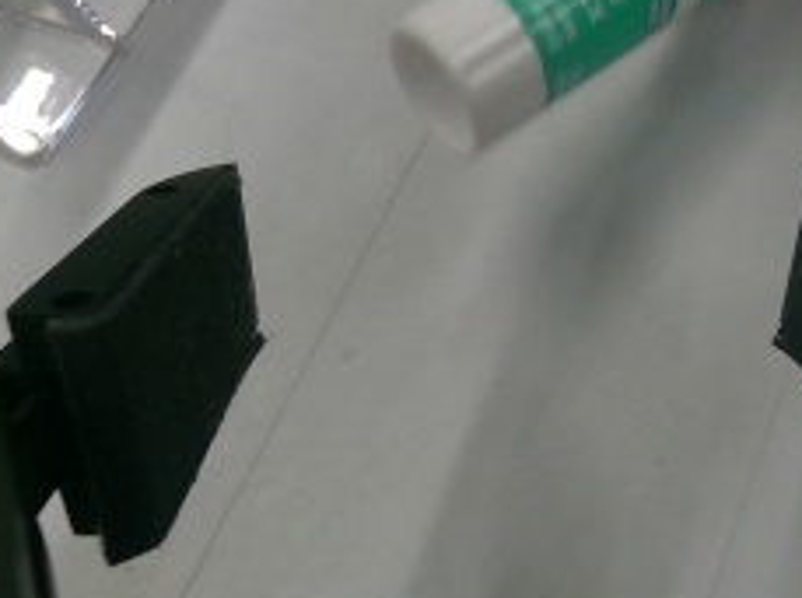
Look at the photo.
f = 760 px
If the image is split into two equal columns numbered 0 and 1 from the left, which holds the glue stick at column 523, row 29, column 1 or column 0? column 1
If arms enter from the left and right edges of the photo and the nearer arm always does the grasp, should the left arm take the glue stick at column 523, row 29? no
